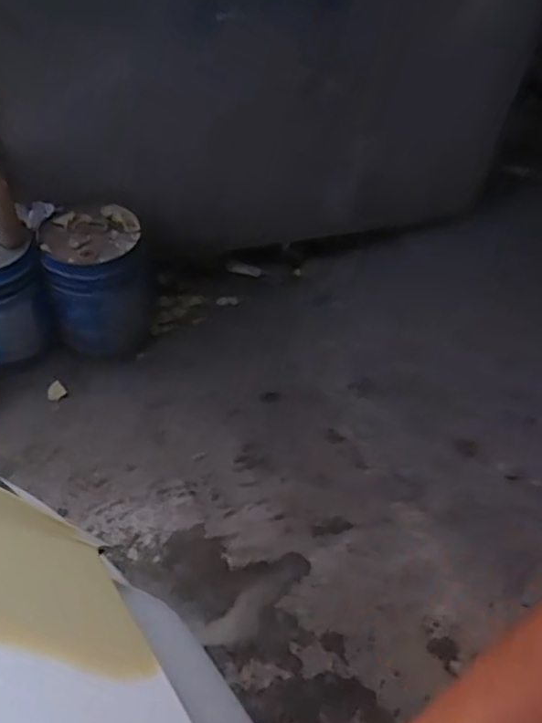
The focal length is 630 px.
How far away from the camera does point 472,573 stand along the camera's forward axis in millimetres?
1463

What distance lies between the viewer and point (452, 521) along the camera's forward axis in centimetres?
154.3

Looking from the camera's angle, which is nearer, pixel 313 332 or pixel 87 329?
pixel 87 329

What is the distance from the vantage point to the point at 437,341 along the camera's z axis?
7.085ft

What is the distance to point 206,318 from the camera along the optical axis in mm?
2025

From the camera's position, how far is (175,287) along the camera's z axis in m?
2.034

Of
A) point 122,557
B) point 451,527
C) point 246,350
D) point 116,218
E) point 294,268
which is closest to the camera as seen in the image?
point 122,557

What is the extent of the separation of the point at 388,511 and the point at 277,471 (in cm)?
29.6

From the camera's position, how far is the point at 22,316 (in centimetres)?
164.4

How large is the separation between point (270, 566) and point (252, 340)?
79.3 centimetres

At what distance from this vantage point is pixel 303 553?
1446mm

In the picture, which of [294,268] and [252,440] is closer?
[252,440]

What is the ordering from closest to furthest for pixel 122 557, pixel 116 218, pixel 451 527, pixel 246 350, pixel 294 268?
pixel 122 557
pixel 451 527
pixel 116 218
pixel 246 350
pixel 294 268

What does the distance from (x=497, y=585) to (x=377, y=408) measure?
54.1 cm

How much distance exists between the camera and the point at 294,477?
5.394ft

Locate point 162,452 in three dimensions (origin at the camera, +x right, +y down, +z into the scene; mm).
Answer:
(-290, 242, 1649)

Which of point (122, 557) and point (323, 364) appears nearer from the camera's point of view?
point (122, 557)

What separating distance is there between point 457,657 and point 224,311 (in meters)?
1.204

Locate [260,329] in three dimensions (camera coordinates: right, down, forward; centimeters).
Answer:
(-3.9, -10.1, 203.6)

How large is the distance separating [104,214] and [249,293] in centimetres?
58.6

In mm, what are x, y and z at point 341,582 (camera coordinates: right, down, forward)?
(157, 496, 1399)

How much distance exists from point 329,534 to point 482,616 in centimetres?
36.7

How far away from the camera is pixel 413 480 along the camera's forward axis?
1609 mm
